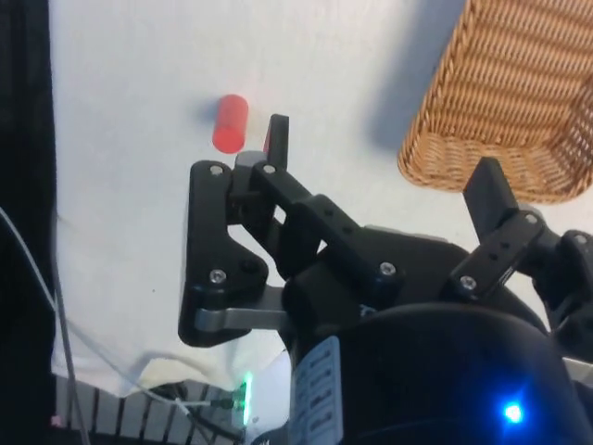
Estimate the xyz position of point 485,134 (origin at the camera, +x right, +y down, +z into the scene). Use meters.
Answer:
(0.184, -0.096, 0.555)

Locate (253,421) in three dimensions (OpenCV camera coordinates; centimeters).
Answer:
(-5.9, 24.7, 74.1)

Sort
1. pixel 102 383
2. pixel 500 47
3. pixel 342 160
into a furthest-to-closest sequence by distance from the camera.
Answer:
pixel 102 383
pixel 342 160
pixel 500 47

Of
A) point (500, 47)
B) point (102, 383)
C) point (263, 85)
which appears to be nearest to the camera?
point (500, 47)

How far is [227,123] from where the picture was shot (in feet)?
1.641

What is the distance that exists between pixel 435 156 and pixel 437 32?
11.2cm

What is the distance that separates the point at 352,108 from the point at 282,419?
0.421 metres

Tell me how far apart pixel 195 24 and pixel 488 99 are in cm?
27.6

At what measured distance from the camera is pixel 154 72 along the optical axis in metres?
0.528

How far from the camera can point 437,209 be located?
2.089ft

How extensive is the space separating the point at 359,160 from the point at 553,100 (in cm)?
19.1

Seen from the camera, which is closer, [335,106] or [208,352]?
[335,106]

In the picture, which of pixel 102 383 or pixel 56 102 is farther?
pixel 102 383

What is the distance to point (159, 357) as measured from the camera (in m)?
0.821

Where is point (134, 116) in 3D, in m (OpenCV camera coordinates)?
(-0.161, -0.114, 0.559)

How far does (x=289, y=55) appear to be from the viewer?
51.5cm

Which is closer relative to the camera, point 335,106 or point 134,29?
point 134,29

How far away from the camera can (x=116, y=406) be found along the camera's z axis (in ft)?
3.007

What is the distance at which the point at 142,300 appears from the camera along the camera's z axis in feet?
2.435

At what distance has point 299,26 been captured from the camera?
19.58 inches

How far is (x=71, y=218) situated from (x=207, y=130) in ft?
0.669

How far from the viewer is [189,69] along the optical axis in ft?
1.721

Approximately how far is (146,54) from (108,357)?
0.480 m
